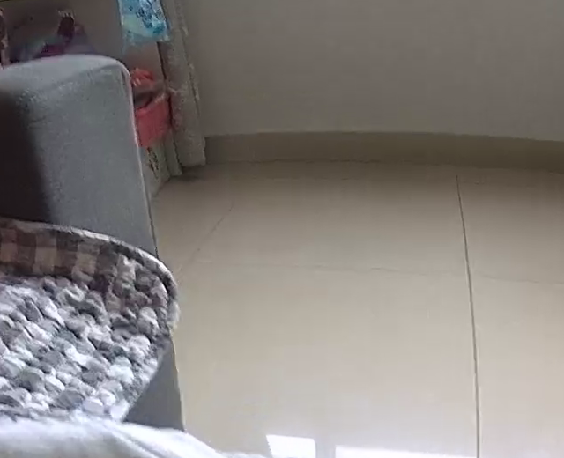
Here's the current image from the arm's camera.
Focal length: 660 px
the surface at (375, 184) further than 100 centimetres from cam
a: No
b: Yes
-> b
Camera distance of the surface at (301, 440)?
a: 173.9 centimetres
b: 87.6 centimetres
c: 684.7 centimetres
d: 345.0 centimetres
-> b
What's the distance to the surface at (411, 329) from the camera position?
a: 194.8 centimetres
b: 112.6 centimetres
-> b
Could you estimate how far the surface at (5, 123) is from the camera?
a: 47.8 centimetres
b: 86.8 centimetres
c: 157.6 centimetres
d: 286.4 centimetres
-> a
